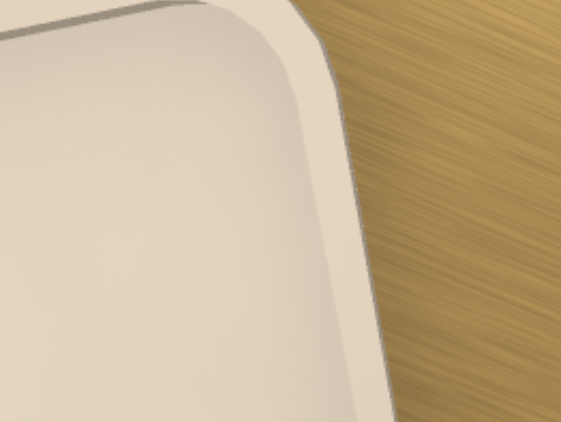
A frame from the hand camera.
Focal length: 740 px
How far from the camera would you say the tray at (x=7, y=371) is?
15.9 cm

Camera distance of pixel (x=399, y=48)?
13.9 cm

Taking depth into account, what's the distance between pixel (x=425, y=110) and the tray at (x=7, y=371)?
10.2 cm

Depth of pixel (x=142, y=202) from the viewer?
14.8 cm

From where this photo was taken, how far away is pixel (x=9, y=352)?
15.8 cm

How far away from the viewer does pixel (x=425, y=110) sit?
14.1 cm

In this picture, how far from the camera is pixel (x=512, y=292)?
14.7 cm

